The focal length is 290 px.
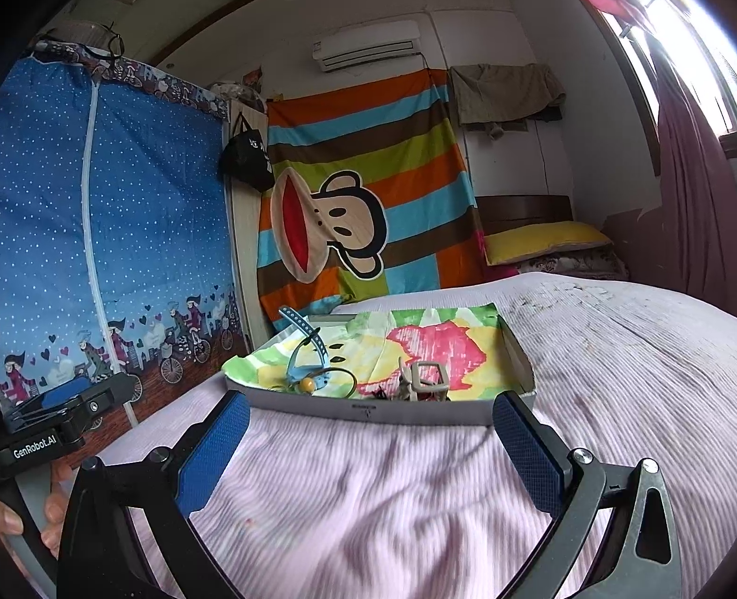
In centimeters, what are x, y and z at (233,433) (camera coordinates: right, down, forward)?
(-5.1, 5.0, 9.2)

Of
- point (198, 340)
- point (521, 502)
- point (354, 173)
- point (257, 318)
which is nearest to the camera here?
point (521, 502)

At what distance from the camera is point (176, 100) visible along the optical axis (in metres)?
0.844

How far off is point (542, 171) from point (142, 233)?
6.984 feet

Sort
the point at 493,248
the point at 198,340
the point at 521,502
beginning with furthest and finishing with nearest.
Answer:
1. the point at 493,248
2. the point at 198,340
3. the point at 521,502

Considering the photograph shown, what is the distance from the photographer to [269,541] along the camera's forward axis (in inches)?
5.18

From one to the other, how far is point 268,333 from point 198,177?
93.5 centimetres

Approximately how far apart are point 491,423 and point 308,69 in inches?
102.42

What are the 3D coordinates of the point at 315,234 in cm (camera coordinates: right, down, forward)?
(-28.7, -35.5, 154.1)

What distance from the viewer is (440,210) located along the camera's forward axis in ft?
5.119

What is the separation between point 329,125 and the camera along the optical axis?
1.645 meters

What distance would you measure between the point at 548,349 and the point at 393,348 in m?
0.230

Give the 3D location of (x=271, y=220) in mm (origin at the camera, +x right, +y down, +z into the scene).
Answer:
(-561, -458, 1565)

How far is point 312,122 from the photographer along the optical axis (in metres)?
1.641

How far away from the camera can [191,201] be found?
0.986 meters

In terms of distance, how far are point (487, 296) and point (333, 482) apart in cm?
47.6

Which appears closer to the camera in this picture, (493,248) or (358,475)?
(358,475)

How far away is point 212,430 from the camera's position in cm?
7.9

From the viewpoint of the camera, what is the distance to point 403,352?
16.52 inches

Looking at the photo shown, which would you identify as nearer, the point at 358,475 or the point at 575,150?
the point at 358,475

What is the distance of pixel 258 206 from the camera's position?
154.5 cm

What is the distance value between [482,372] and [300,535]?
0.913ft

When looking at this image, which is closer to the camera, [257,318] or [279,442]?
[279,442]
